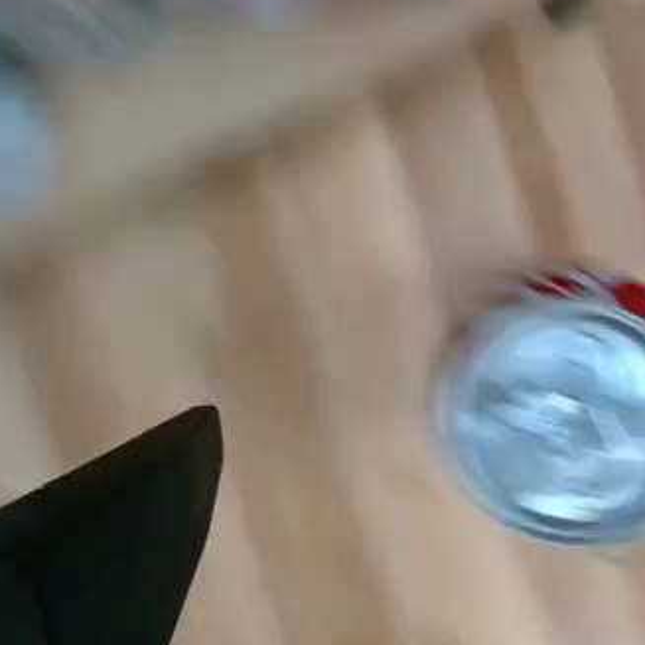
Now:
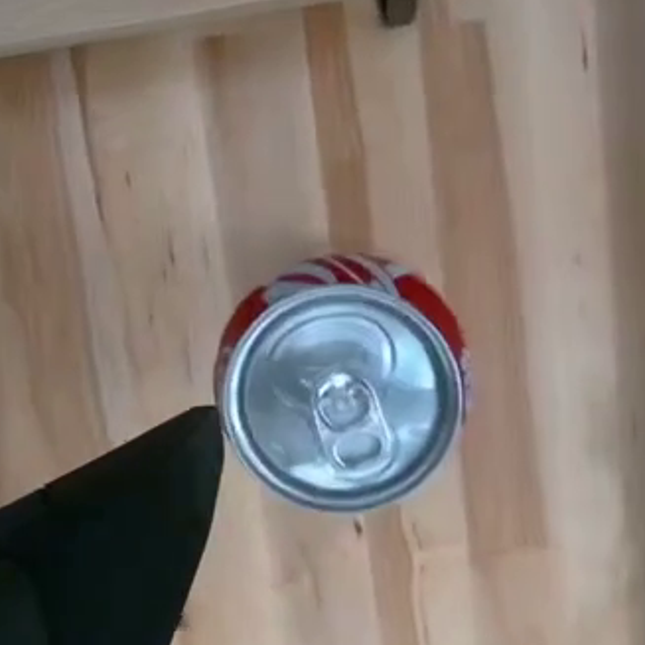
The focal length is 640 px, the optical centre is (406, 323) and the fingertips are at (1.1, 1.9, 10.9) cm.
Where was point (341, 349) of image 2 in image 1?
[562, 370]
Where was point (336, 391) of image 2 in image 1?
[561, 415]
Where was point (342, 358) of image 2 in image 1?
[564, 379]
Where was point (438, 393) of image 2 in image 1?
out of view
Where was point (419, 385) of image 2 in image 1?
out of view
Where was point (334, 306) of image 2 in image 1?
[548, 326]
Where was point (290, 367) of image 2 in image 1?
[513, 395]
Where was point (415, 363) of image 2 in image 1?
[642, 377]
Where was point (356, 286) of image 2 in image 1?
[568, 303]
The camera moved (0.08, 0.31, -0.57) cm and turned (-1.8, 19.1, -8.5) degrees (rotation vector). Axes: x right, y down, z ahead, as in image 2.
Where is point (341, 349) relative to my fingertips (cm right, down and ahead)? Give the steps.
Match in image 1: (562, 370)
Lens distortion: small
Without the rotation = (562, 370) rotated by (1.8, -19.1, 8.5) degrees = (339, 355)
Shift in y = 355 - 349 = 6 px, too small to triangulate
Depth ≈ 14.2 cm
Right of the camera = (x - centre x) · depth / focal length = (341 - 406) · 14.2 / 640 = -1.4 cm
Down from the camera = (y - centre y) · depth / focal length = (349 - 323) · 14.2 / 640 = 0.6 cm
Offset = (right, down, depth) - fingertips = (-1.4, 0.6, 14.2) - (1.1, 1.9, 10.9) = (-2.5, -1.3, 3.3) cm
Between the fingers? no
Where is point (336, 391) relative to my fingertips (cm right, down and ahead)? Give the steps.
Match in image 1: (561, 415)
Lens distortion: small
Without the rotation = (561, 415) rotated by (1.8, -19.1, 8.5) degrees = (332, 398)
Shift in y = 398 - 391 = 7 px, too small to triangulate
Depth ≈ 14.3 cm
Right of the camera = (x - centre x) · depth / focal length = (336 - 406) · 14.3 / 640 = -1.6 cm
Down from the camera = (y - centre y) · depth / focal length = (391 - 323) · 14.3 / 640 = 1.5 cm
Offset = (right, down, depth) - fingertips = (-1.6, 1.5, 14.3) - (1.1, 1.9, 10.9) = (-2.7, -0.4, 3.4) cm
Between the fingers? no
